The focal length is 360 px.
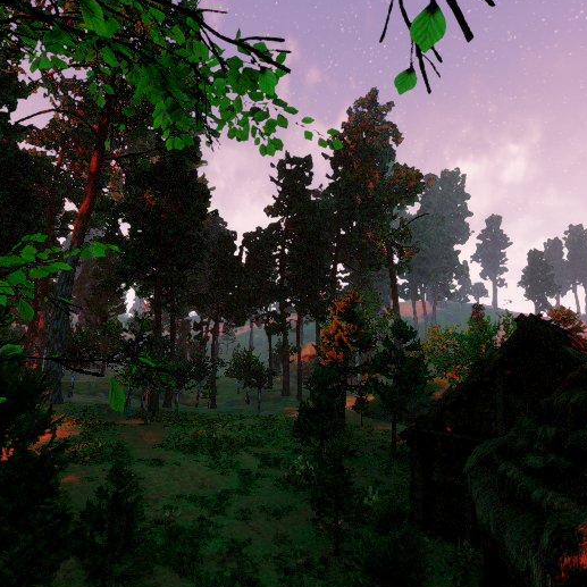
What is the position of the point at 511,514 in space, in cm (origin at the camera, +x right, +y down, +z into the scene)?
(389, 399, 668)

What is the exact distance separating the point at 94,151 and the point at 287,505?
34.9 m

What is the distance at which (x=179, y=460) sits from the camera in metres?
21.2

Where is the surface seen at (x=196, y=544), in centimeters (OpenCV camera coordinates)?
(-338, 872, 1217)

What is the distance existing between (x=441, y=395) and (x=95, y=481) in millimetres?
33971

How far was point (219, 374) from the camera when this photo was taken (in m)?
70.8

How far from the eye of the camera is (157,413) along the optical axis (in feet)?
101

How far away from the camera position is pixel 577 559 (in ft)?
15.0

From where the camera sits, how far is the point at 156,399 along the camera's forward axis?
32.2m

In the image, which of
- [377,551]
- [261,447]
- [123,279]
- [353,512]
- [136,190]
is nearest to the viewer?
[377,551]

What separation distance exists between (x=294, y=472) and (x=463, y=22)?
22.3 m

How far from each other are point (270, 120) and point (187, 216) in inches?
1389

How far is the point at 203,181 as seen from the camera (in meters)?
79.4

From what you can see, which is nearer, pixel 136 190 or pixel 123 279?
pixel 123 279

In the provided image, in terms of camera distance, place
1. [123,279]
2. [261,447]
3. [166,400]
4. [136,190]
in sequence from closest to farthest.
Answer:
[261,447] < [123,279] < [136,190] < [166,400]

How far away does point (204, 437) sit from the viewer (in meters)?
26.6

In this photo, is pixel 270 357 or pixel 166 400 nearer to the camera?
pixel 166 400

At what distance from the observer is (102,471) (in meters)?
18.3

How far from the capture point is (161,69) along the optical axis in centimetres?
639

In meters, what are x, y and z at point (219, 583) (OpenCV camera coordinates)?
(-2.12, 8.22, 9.96)

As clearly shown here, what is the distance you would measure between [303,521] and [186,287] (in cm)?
3608

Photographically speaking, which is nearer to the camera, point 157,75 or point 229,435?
point 157,75

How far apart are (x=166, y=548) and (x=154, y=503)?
3.92 metres
